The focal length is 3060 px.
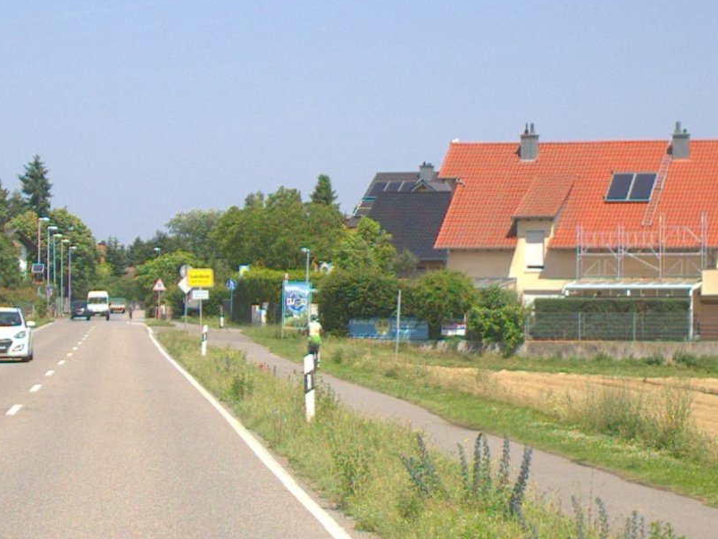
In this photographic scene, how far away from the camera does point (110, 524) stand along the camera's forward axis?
21103 millimetres

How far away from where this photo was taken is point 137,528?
20.9m

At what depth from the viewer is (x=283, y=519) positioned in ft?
73.1

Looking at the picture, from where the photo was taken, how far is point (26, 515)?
21.9 meters

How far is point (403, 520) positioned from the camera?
69.1ft

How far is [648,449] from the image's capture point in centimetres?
4311

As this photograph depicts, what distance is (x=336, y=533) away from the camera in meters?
20.9

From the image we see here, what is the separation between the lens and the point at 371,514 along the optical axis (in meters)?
22.9

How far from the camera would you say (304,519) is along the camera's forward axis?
73.2 feet
